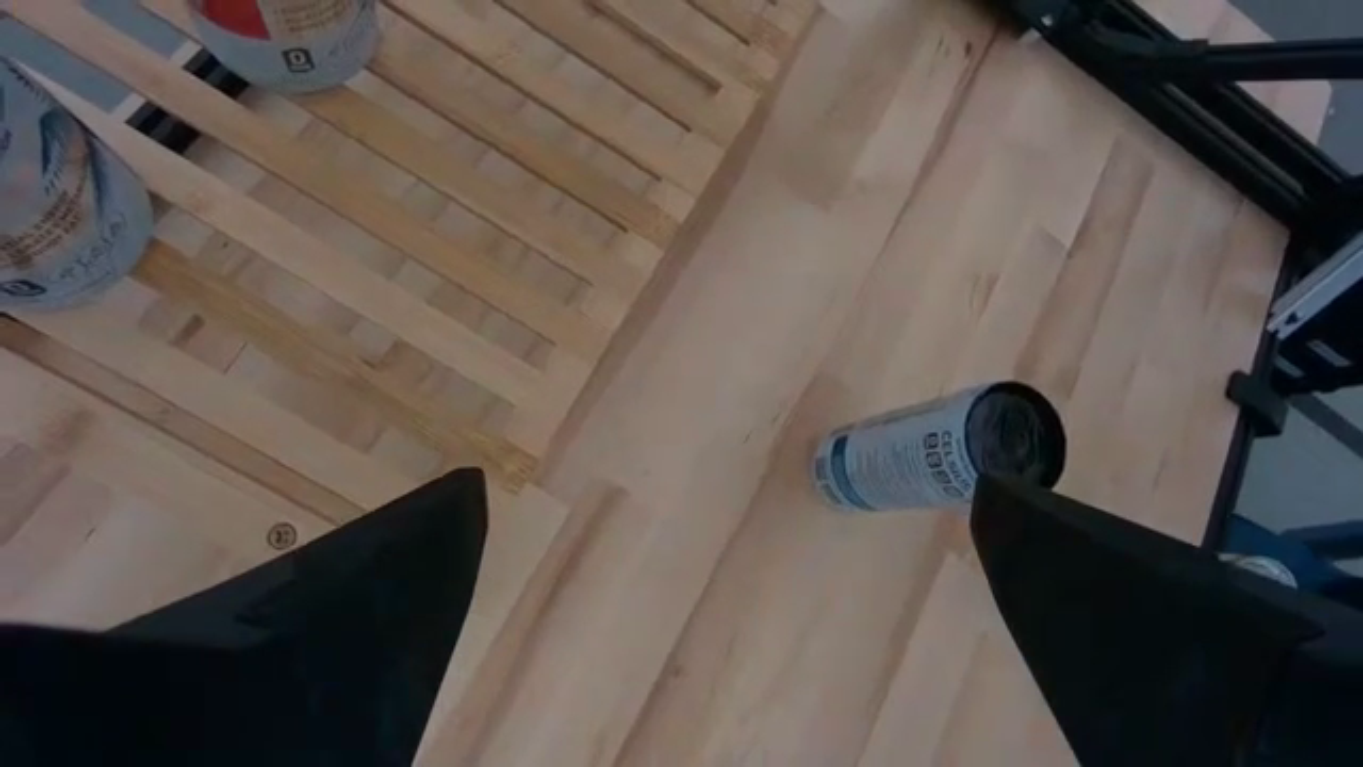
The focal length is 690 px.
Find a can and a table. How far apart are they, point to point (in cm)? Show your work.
Can: pixel (935, 446), depth ~ 32.1 cm
Table: pixel (725, 576), depth ~ 42.3 cm
Gap in the image plane ~ 12.7 cm
Depth gap = 42.3 - 32.1 = 10.2 cm
Total distance = sqrt(gap in the image plane**2 + depth gap**2) = sqrt(12.7**2 + 10.2**2) = 16.3 cm
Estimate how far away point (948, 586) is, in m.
0.464
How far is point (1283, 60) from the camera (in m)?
0.520
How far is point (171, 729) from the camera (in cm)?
4.8
